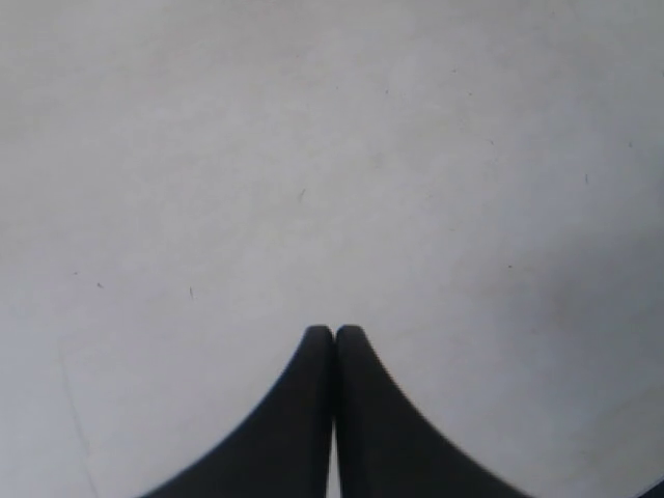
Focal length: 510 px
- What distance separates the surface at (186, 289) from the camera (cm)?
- 28.4 cm
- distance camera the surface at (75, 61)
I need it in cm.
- 31.5 cm
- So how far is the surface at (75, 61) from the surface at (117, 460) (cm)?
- 23.0 cm
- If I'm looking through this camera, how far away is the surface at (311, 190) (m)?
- 0.304 m
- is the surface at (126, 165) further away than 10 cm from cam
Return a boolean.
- True
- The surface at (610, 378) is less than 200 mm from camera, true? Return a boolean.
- False
